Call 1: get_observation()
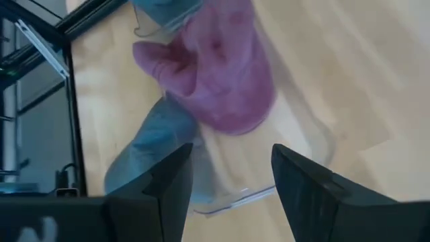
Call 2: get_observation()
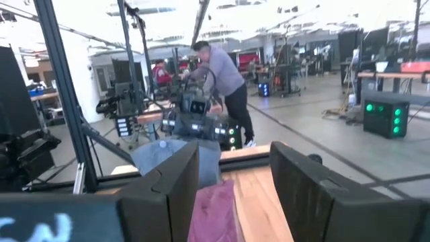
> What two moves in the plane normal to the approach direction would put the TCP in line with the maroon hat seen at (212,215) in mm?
Left 15 millimeters, down 223 millimeters
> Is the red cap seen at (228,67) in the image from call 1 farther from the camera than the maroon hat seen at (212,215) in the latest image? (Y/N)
N
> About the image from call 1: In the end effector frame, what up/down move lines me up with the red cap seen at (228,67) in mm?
Up 22 millimeters
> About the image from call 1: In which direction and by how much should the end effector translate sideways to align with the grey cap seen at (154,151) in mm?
Left 105 millimeters
